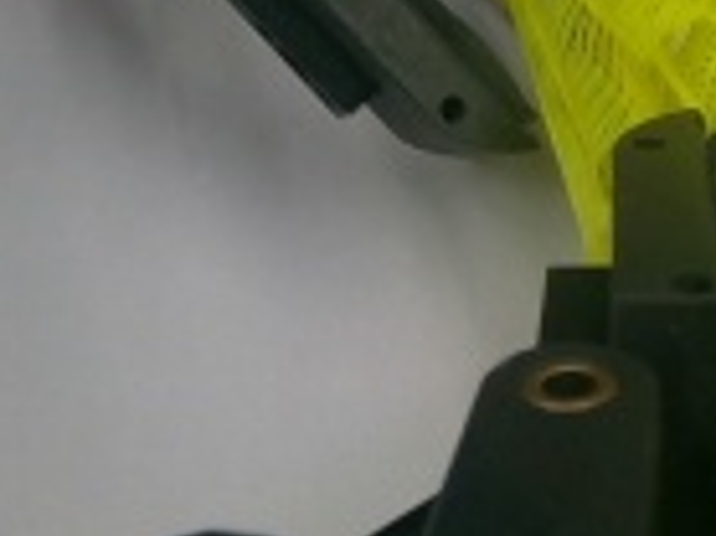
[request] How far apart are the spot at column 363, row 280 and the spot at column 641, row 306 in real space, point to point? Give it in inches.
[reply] approx. 3.2 in
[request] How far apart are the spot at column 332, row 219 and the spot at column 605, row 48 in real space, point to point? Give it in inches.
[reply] approx. 2.2 in
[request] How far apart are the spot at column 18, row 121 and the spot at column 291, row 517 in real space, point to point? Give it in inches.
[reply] approx. 2.9 in
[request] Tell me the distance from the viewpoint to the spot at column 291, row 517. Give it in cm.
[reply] approx. 13.9 cm
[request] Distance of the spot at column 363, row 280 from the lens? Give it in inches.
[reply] approx. 6.0 in
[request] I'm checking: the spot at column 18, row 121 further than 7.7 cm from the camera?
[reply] yes
